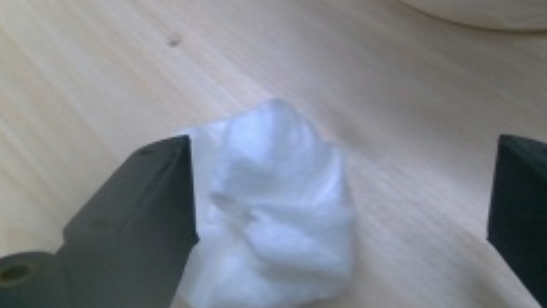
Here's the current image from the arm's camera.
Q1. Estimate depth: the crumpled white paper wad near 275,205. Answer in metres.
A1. That's 0.115 m.

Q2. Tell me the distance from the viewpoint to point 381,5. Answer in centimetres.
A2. Roughly 16.8 cm.

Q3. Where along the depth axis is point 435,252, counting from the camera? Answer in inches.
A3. Somewhere near 5.0 in.

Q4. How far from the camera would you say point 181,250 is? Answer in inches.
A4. Looks like 3.6 in.

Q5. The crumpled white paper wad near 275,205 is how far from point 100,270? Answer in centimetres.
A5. 5.3 cm

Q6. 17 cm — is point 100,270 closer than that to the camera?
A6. yes

